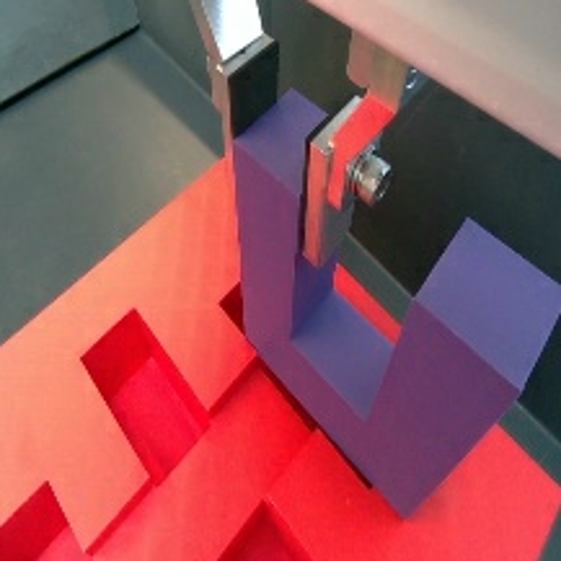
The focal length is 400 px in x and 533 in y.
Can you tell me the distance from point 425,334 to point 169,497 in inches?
5.21

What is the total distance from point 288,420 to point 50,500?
0.384 feet

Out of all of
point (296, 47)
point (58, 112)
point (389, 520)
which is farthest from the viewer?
point (58, 112)

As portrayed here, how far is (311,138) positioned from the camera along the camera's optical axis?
0.404 ft

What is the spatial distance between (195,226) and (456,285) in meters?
0.17

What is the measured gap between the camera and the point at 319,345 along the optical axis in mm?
178

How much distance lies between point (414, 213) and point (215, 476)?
18.1 cm

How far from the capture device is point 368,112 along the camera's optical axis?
0.11 meters

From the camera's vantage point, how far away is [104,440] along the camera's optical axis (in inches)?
7.24

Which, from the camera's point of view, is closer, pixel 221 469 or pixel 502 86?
pixel 502 86

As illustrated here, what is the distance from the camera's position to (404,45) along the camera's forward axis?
0.245 feet

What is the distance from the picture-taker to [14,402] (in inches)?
7.45

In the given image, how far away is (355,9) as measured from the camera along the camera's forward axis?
0.08 metres

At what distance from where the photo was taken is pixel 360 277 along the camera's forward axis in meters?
0.30

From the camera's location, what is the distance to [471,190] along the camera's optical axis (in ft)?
0.81

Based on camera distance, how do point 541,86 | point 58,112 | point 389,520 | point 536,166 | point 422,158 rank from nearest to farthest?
point 541,86 < point 389,520 < point 536,166 < point 422,158 < point 58,112

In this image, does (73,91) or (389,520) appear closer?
(389,520)

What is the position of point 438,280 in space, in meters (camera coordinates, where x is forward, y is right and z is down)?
(0.113, 0.043, 0.000)

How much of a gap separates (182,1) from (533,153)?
0.956ft

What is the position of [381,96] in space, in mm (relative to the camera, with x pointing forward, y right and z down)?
(103, 25, -35)

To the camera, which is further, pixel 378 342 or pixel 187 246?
pixel 187 246

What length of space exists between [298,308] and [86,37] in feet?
1.15

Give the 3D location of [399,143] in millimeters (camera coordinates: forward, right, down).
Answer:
(268, 78, -67)
